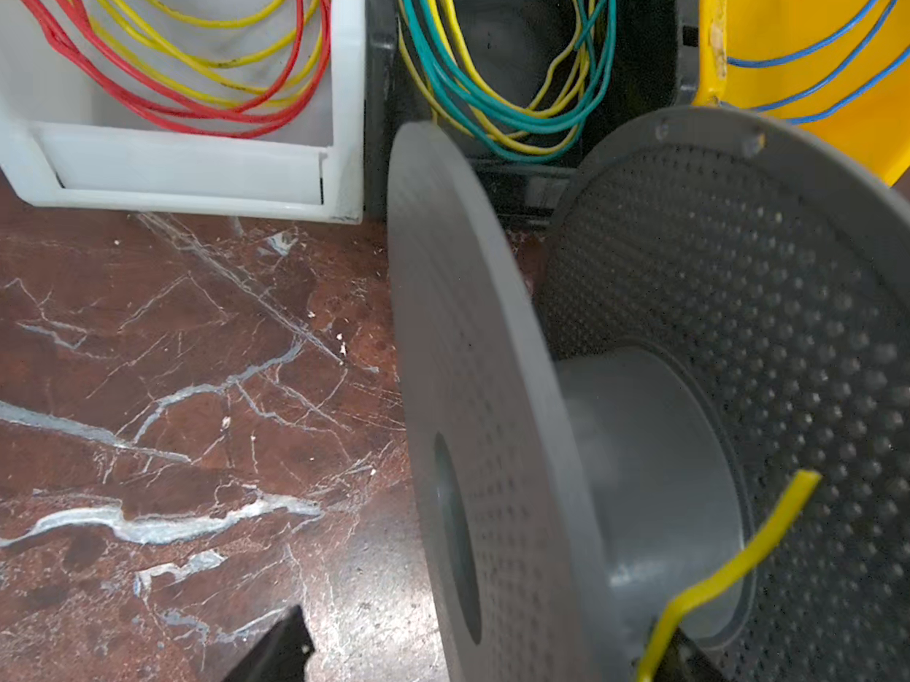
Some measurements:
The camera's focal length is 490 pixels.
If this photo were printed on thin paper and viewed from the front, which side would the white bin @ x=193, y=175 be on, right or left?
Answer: left
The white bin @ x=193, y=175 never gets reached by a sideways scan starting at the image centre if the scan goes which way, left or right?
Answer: right
